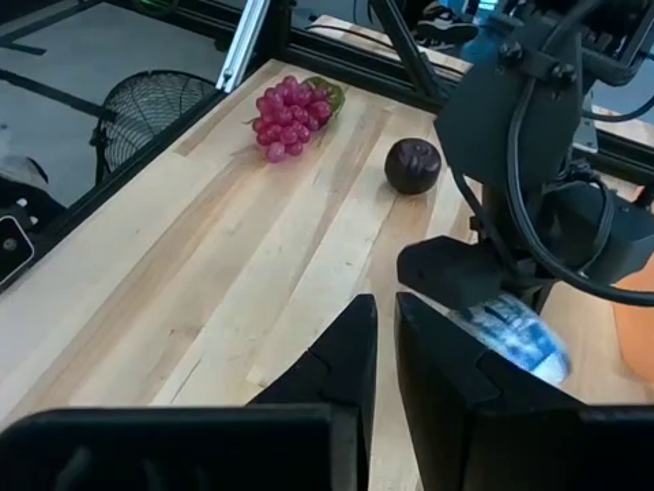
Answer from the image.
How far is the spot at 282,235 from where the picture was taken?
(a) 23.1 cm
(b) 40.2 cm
b
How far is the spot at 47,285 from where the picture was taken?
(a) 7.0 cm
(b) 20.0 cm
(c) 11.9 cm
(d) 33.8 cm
d
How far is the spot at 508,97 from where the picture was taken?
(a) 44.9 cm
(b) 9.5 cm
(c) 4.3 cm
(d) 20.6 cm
d
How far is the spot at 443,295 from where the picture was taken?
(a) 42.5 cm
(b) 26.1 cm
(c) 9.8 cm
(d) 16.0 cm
b
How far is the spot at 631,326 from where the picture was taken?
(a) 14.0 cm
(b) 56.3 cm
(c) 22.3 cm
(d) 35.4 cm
d
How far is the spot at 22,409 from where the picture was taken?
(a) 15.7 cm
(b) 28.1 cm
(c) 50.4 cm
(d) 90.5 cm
b
